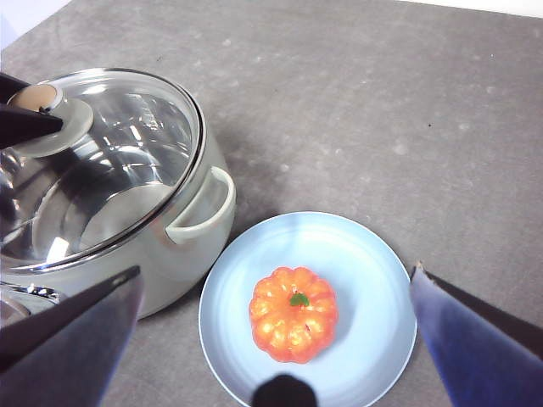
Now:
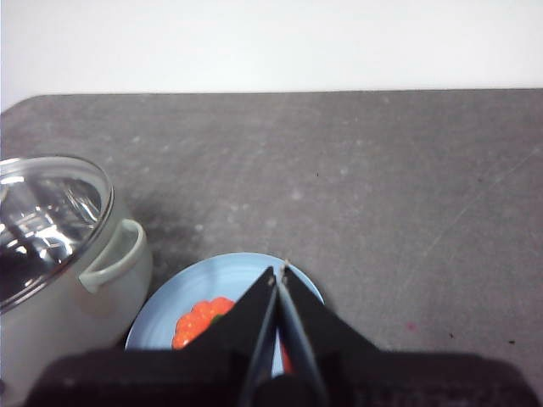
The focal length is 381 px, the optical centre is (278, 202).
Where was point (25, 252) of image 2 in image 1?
[108, 164]
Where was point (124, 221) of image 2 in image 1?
[214, 168]
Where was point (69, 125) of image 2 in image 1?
[158, 13]
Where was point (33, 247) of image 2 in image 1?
[117, 160]
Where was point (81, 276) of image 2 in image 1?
[168, 228]
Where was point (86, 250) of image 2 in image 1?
[176, 201]
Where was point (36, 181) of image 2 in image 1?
[126, 97]
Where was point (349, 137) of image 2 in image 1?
[479, 81]
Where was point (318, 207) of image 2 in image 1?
[423, 169]
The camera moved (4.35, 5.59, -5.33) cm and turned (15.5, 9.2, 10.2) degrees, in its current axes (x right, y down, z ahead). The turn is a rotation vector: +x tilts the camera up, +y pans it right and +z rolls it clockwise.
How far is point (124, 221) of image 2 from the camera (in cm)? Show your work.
Same point in image 1: (214, 168)
Lens distortion: small
Corrected for the turn = (214, 168) rotated by (-15.5, -9.2, -10.2) degrees = (151, 291)
Parallax in y = 291 - 221 = 70 px
Pixels from centre = 291 - 202 = 89 px
Depth = (focal length * move down - pixels from centre * move ahead) / parallax = (381 * 5.59 - 89 * (-5.33)) / 70 = (2129.79 - (-474.37)) / 70 = 2604.16 / 70 = 37.2 cm
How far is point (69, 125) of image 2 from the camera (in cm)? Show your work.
Same point in image 1: (158, 13)
Lens distortion: small
Corrected for the turn = (158, 13) rotated by (-15.5, -9.2, -10.2) degrees = (77, 148)
Parallax in y = 148 - 125 = 23 px
Pixels from centre = 148 - 202 = -54 px
Depth = (focal length * move down - pixels from centre * move ahead) / parallax = (381 * 5.59 - (-54) * (-5.33)) / 23 = (2129.79 - 287.82) / 23 = 1841.97 / 23 = 80.1 cm
